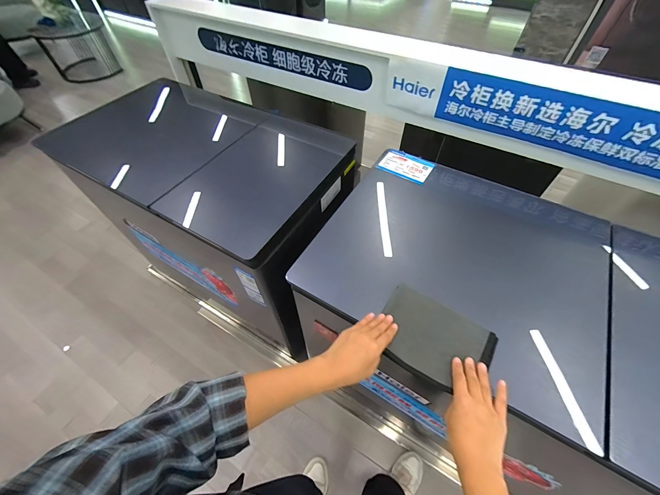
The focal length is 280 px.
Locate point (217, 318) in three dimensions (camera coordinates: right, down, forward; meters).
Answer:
(-0.659, 0.417, 1.636)

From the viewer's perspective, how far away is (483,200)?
0.990 metres

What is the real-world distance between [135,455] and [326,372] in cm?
24.0

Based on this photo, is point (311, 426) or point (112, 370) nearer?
point (311, 426)

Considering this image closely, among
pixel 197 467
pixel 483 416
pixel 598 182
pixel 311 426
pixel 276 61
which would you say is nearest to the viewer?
pixel 197 467

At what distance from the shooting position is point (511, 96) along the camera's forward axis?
29.33 inches

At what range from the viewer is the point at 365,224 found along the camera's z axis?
81.6 cm

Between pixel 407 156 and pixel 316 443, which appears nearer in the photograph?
pixel 407 156

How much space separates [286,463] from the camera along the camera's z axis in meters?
1.156

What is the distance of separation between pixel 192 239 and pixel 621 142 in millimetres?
1346

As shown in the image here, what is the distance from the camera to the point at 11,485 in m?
0.204

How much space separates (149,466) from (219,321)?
1443mm

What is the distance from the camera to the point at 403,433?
3.910 ft

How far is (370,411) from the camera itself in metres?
1.243

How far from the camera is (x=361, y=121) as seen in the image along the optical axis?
1956 millimetres

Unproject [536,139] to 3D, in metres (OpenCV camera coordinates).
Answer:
(0.600, -0.313, 0.814)

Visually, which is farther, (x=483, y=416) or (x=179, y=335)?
(x=179, y=335)

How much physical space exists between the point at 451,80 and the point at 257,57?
790 millimetres

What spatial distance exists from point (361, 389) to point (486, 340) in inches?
35.50

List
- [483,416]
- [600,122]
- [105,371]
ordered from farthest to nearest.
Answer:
1. [105,371]
2. [600,122]
3. [483,416]

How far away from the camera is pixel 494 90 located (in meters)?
0.756

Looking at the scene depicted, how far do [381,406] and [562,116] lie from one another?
1.211 m

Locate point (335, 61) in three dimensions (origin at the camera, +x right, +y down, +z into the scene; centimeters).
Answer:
(1.8, -64.7, 97.4)
